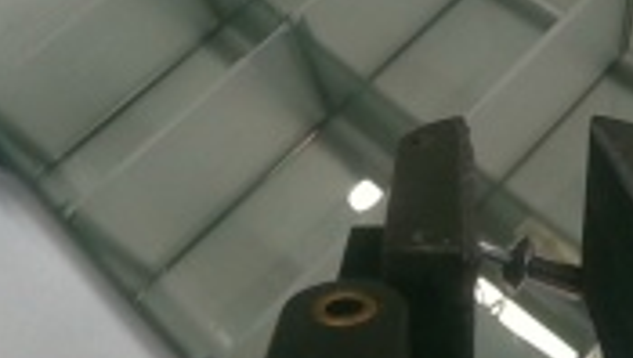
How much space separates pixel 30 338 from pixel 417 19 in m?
0.127

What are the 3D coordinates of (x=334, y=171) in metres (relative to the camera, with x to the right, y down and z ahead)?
(0.006, -0.002, 0.206)

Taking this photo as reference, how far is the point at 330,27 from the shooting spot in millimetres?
191

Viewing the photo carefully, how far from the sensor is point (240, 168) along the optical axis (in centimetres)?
20.2

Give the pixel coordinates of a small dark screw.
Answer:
(540, 265)

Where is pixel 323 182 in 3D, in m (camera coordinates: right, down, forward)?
(0.003, 0.001, 0.205)

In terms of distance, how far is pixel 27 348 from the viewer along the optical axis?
208 mm

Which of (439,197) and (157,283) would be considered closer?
(439,197)

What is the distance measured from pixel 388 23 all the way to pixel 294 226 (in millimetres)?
58

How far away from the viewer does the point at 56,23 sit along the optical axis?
0.204 meters

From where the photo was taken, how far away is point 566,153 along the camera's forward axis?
0.624ft

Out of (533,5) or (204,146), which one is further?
(533,5)

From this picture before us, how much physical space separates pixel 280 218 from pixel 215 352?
1.41 inches

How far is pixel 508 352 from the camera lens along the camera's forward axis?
174 mm

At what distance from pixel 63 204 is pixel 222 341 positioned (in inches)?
1.96

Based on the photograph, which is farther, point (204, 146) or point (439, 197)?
point (204, 146)

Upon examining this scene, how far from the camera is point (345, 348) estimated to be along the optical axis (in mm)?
68

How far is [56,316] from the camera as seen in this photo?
210 mm
